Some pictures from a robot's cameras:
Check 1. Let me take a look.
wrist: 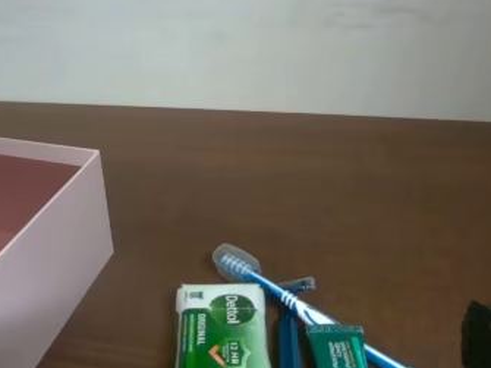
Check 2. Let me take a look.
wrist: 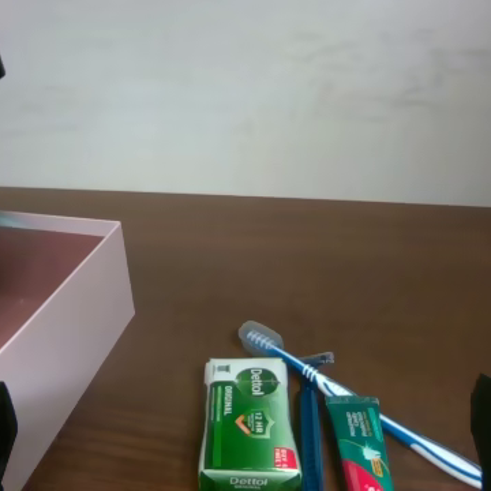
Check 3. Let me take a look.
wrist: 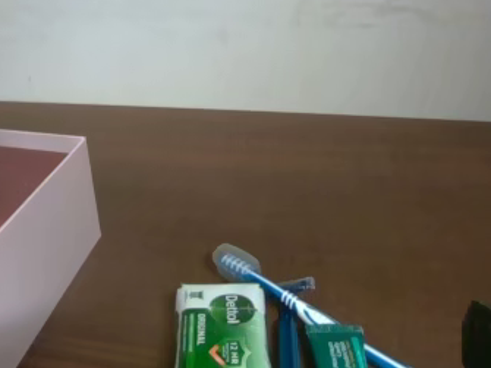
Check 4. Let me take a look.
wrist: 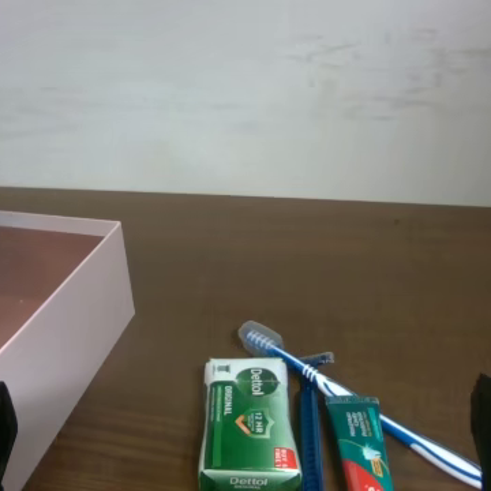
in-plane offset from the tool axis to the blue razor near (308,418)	2.0 inches right and 5.7 inches down
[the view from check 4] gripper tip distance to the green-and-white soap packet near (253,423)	6.9 inches
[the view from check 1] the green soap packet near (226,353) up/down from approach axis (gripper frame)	5.1 inches down
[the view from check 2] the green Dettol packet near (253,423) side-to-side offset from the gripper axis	0.6 inches right
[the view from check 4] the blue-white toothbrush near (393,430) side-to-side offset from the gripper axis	4.1 inches right
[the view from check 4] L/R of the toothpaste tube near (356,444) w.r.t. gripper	right
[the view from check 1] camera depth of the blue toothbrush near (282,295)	12.3 inches
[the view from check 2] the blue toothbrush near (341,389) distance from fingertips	8.9 inches
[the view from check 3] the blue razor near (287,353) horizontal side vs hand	right
